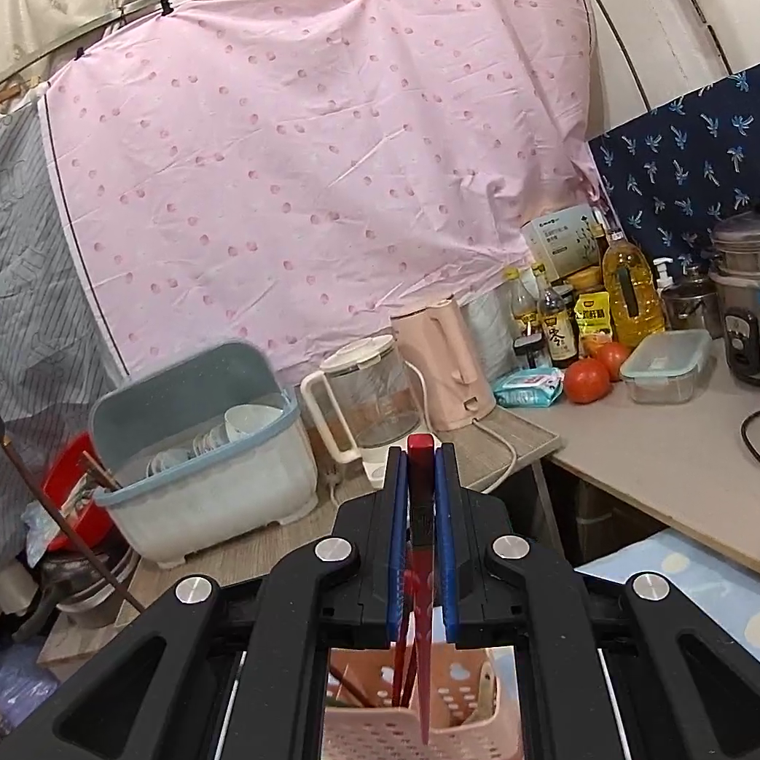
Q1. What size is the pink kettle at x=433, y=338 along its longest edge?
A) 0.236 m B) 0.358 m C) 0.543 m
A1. A

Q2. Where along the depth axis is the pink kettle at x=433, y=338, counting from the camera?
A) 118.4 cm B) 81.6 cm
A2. B

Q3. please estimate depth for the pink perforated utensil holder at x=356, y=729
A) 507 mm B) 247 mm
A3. B

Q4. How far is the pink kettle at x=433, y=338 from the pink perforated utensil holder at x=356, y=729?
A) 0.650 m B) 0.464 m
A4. A

